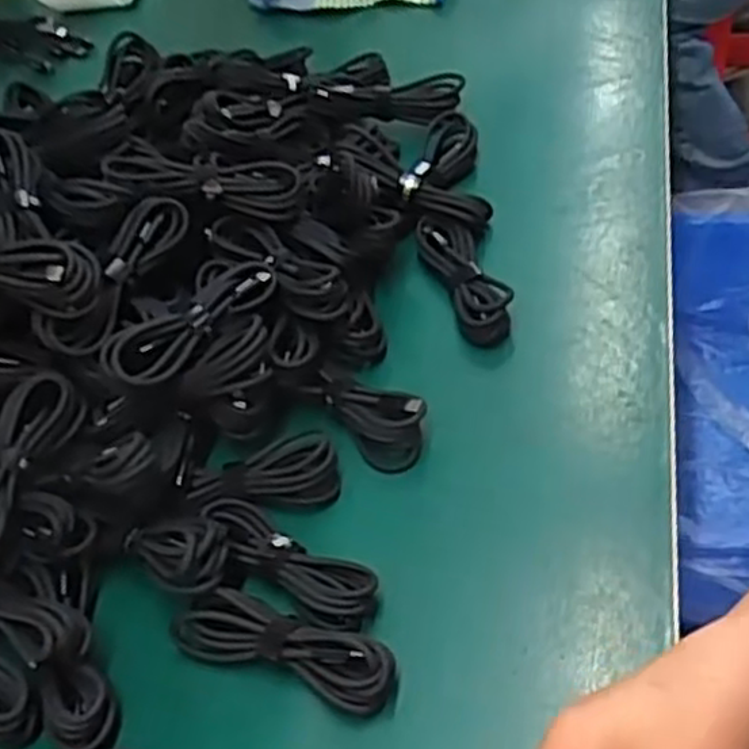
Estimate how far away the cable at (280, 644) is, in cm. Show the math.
Endpoints: (181, 611), (397, 691)
True size ≈ 10.9 cm
Size in the image = √((397 − 181)² + (691 − 611)²) = 230 px
Focal length ≈ 900 px
Distance = focal length × true size ÷ size in the image = 900 × 10.9 ÷ 230 = 42.7 cm
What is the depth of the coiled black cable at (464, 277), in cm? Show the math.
Endpoints: (423, 219), (495, 349)
True size ≈ 9.4 cm
Size in the image = √((495 − 423)² + (349 − 219)²) = 149 px
Distance = focal length × true size ÷ size in the image = 900 × 9.4 ÷ 149 = 56.8 cm
